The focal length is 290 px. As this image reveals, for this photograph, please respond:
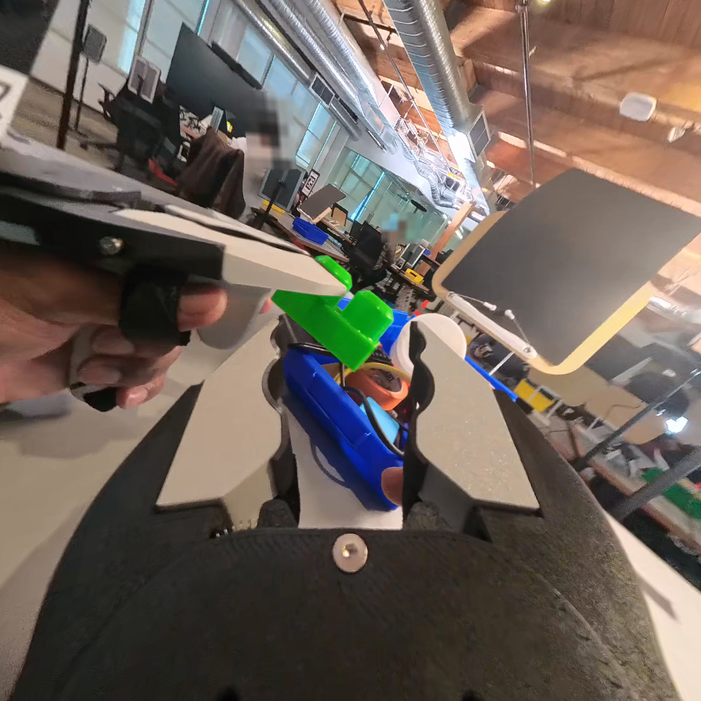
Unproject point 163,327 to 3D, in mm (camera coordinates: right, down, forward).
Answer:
(-79, -10, 123)

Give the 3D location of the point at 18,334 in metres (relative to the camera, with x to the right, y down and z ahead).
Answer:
(-0.131, -0.006, 0.116)

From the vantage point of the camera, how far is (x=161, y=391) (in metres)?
0.228

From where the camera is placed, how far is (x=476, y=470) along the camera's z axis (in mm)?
68

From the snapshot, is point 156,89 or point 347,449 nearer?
point 347,449

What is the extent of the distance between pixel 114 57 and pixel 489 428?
265.21 inches

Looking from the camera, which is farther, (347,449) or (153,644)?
(347,449)

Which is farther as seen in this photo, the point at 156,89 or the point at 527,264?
the point at 156,89

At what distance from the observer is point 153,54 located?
441.4 centimetres

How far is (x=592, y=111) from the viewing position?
3.418 m

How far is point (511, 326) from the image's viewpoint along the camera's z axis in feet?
1.908

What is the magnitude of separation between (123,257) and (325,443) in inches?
8.84

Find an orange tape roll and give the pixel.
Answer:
(374, 381)

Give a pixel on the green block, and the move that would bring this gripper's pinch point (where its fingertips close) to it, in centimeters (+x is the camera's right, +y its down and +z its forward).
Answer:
(333,326), offset (-0.8, 0.3, 1.0)

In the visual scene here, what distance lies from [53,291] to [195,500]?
110mm

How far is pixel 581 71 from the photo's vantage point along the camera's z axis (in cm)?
265.9

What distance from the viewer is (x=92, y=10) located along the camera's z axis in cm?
386.3

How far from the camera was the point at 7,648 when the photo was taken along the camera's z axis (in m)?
0.105

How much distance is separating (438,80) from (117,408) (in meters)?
4.219
